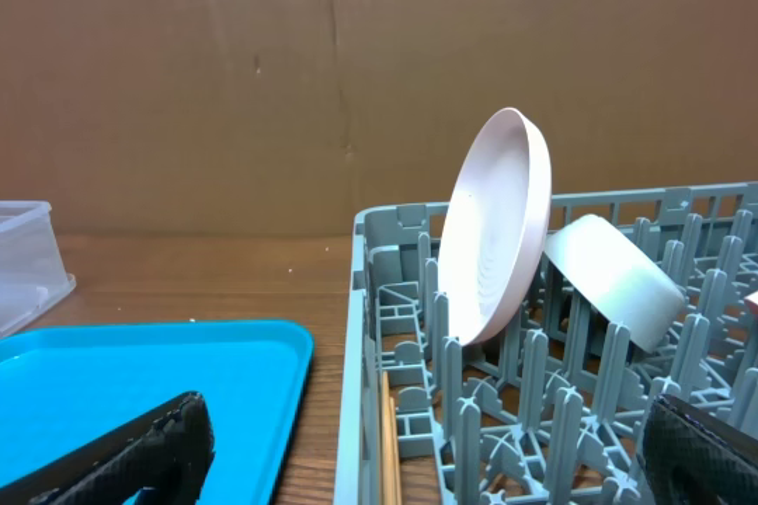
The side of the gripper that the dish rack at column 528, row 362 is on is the right.
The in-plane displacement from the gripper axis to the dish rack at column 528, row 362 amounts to 6.2 cm to the right and 10.6 cm down.
